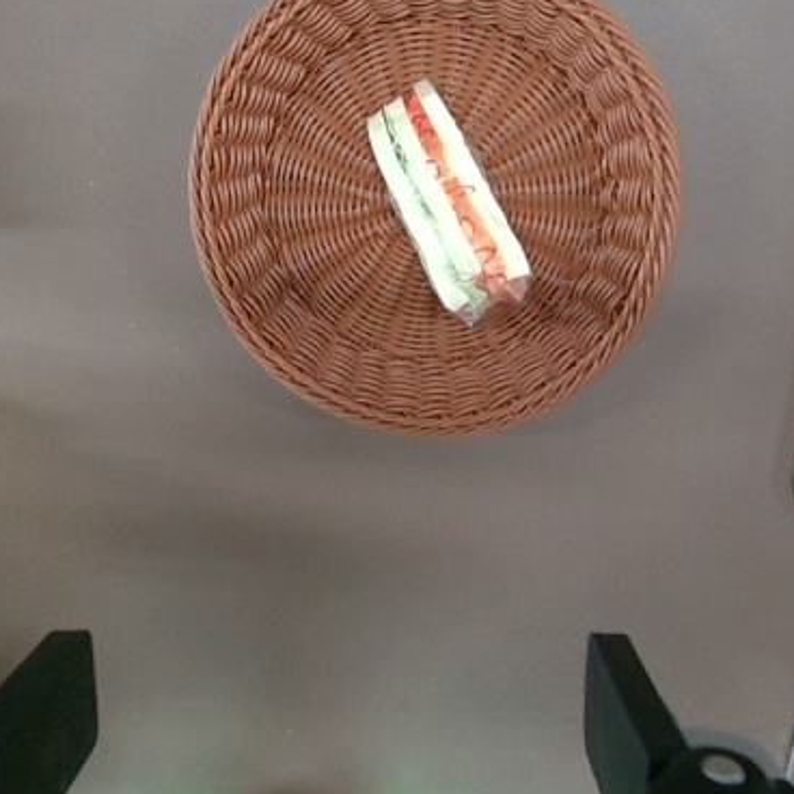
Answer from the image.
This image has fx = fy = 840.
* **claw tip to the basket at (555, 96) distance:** 43.1 centimeters.
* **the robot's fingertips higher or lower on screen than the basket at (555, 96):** Lower.
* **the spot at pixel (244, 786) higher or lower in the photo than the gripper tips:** Lower.
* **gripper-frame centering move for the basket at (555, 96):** Right 10.5 centimeters, then up 16.5 centimeters.
